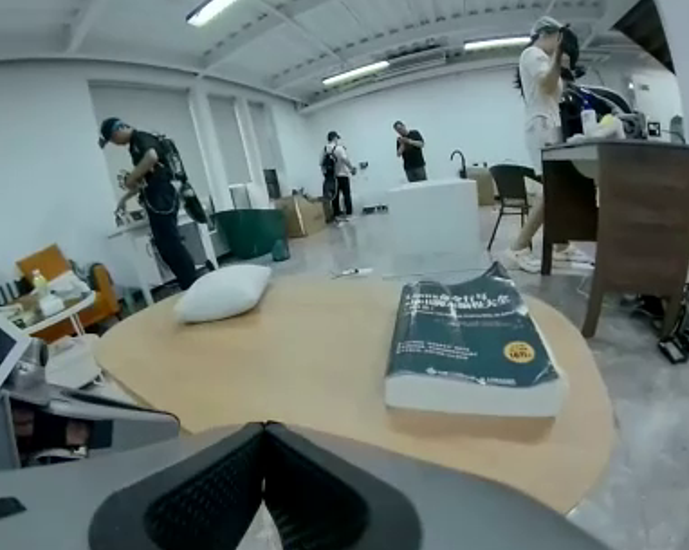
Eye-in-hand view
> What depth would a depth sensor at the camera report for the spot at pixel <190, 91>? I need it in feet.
9.6 feet.
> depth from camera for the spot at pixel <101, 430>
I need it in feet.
0.3 feet.
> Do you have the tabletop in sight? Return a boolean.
True
